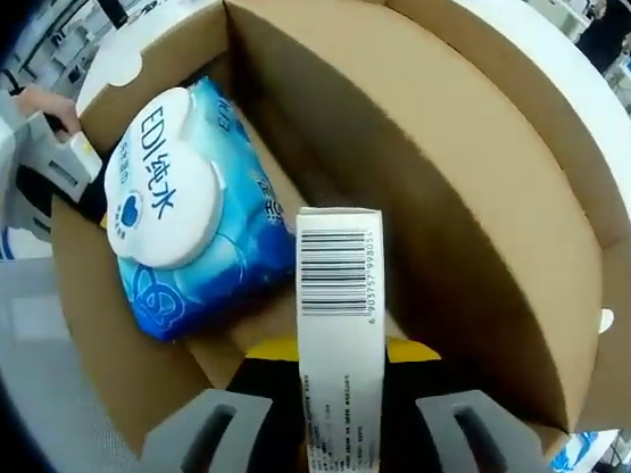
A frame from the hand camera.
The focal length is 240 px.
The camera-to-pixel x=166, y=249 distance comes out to 83 mm.
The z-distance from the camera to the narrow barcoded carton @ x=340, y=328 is 71 mm.
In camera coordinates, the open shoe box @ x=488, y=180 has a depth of 51 mm.
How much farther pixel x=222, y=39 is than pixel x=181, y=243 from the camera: 25 mm.
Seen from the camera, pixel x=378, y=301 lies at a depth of 71 mm.
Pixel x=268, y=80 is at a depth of 114 mm.
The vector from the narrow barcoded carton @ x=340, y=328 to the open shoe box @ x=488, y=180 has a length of 62 mm.
